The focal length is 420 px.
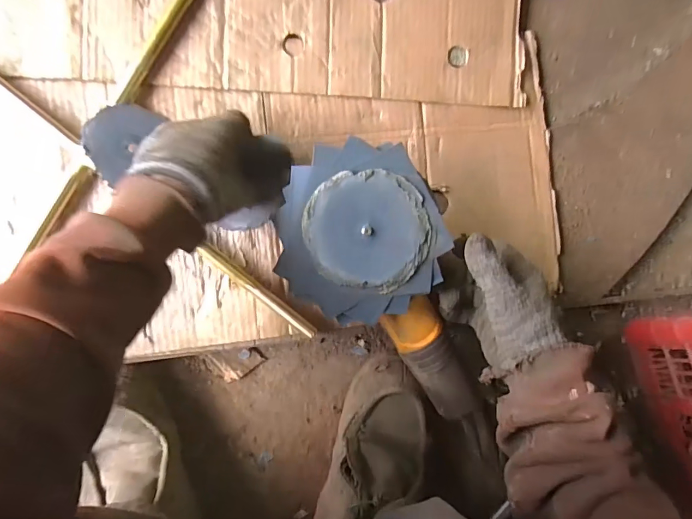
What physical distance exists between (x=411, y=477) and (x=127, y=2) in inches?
24.12

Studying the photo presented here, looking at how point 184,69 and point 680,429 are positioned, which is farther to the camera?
point 680,429

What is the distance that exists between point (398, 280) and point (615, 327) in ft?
1.14

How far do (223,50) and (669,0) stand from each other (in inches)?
21.30

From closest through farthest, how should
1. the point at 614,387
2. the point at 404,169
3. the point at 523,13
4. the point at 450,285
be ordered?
the point at 404,169
the point at 450,285
the point at 523,13
the point at 614,387

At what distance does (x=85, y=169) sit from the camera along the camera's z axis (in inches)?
17.32

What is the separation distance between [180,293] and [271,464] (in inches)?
9.90

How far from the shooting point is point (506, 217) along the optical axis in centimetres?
50.8

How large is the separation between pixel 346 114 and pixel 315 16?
0.358ft

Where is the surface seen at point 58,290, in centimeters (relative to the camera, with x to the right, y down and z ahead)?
(-18.0, 2.0, 26.2)

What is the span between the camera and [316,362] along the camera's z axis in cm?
53.0

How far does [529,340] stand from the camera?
0.37m

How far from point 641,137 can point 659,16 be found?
0.489 ft

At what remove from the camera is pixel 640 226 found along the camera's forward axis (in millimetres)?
526

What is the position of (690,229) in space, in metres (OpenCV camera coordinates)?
(0.453, -0.039, 0.552)

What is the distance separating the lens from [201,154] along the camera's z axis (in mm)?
359

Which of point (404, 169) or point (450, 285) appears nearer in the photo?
point (404, 169)

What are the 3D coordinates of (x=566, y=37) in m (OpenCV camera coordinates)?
(0.270, -0.271, 0.512)

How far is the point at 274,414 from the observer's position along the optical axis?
531 millimetres

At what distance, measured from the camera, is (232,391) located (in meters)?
0.52

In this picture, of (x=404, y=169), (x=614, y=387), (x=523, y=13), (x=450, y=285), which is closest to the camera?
(x=404, y=169)

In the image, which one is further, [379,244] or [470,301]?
[470,301]

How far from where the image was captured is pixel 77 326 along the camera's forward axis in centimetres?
26.3
